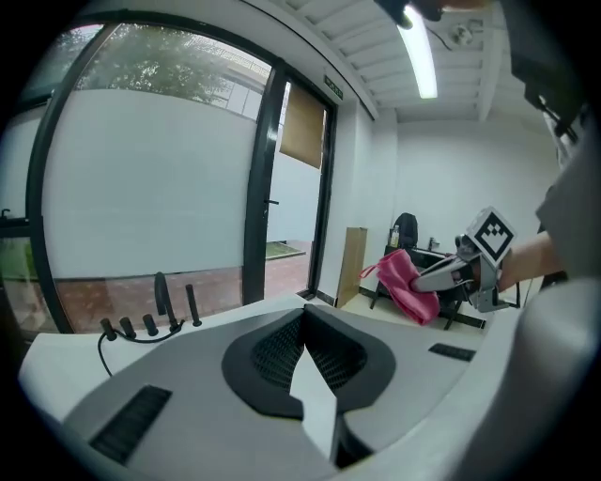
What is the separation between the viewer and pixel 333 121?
57.10 inches

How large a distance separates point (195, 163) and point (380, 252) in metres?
2.21

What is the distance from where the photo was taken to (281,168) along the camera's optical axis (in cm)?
116.6

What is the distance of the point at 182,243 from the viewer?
772 millimetres

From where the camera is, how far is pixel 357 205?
62.38 inches

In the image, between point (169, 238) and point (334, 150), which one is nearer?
point (169, 238)

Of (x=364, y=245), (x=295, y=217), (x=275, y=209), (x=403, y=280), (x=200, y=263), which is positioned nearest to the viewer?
(x=403, y=280)

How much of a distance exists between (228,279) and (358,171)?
174.5cm

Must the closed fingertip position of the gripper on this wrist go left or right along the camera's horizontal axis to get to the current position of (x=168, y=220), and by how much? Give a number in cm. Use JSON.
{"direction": "left", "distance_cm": 82.6}

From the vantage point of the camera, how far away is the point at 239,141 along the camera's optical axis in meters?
0.89

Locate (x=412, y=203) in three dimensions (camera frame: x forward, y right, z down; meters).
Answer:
(1.645, 1.546, -0.498)

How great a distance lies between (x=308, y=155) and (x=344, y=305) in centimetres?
178.7

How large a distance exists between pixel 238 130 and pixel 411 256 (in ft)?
6.51

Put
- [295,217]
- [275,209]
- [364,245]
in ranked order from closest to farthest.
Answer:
1. [275,209]
2. [295,217]
3. [364,245]

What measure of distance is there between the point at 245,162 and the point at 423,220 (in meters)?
2.19

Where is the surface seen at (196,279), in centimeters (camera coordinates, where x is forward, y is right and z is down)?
(90.1, -77.7, 30.1)

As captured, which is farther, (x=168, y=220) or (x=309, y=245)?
(x=309, y=245)

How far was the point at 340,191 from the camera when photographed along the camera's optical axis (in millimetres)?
1529

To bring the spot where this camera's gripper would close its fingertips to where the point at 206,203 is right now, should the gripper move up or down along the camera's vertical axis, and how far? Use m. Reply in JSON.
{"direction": "up", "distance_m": 0.294}

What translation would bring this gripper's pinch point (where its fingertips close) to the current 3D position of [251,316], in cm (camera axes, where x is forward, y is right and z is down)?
(51.2, -25.1, 32.2)

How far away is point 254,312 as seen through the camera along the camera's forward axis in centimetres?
65.2

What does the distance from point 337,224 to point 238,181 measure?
109.8 centimetres

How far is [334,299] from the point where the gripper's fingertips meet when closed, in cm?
166.8

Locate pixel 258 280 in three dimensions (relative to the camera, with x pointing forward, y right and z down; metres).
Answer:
(1.219, -0.380, 0.370)

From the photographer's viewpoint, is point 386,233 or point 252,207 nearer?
point 252,207

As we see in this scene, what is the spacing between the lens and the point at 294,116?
111.6 centimetres

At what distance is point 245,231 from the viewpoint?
3.542 feet
